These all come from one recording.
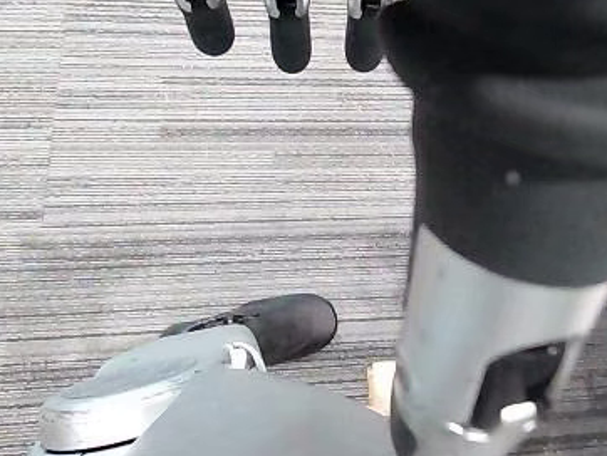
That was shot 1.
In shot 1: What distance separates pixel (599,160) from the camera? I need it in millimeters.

53 millimeters

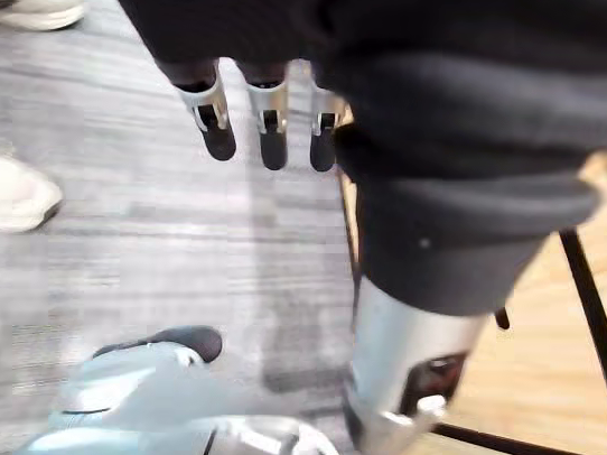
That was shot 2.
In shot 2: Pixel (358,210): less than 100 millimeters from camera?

yes

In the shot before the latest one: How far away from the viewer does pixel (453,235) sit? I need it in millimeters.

65 millimeters

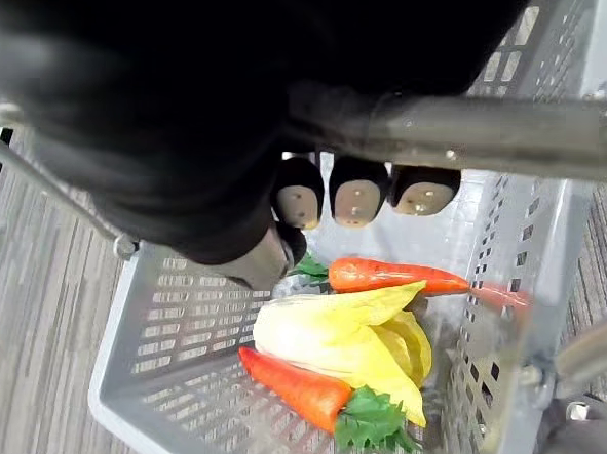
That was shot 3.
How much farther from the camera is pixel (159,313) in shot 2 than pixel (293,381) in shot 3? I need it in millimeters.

349 millimeters

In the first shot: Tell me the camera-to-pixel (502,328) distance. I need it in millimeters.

67 millimeters

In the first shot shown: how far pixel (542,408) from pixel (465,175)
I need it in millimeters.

43 millimeters

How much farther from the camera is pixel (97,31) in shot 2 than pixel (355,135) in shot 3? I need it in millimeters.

720 millimeters

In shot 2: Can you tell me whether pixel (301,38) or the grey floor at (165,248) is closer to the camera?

pixel (301,38)

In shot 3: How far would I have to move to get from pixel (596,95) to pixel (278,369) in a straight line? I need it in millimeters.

272 millimeters

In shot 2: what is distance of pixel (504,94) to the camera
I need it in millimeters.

50 millimeters

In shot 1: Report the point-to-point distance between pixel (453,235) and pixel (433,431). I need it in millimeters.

35 millimeters

